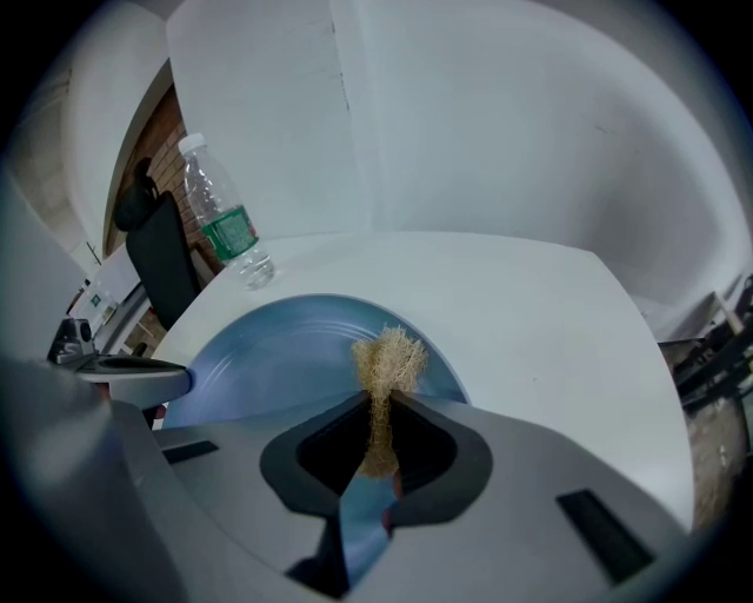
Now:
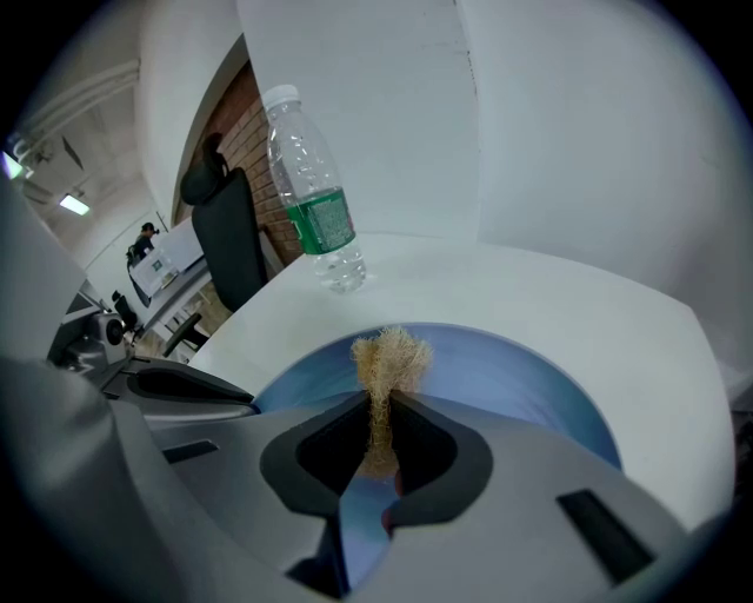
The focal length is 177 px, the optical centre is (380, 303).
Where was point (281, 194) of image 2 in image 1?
[198, 217]
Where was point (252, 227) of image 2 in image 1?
[183, 247]
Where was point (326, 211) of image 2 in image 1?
[230, 225]
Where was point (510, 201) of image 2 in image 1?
[388, 194]
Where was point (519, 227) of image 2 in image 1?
[401, 214]
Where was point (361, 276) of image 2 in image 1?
[271, 273]
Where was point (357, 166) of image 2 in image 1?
[265, 181]
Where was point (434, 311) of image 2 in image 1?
[321, 288]
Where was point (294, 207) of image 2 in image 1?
[207, 226]
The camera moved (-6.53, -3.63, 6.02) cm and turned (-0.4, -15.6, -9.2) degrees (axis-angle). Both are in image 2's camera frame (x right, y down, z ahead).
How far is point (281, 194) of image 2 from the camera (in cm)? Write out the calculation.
Same point in image 1: (198, 217)
Lens distortion: too large to triangulate
Depth by eye ≈ 14.4 cm
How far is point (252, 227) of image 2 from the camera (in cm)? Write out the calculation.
Same point in image 1: (183, 247)
Lens distortion: too large to triangulate
Depth by eye ≈ 38.7 cm
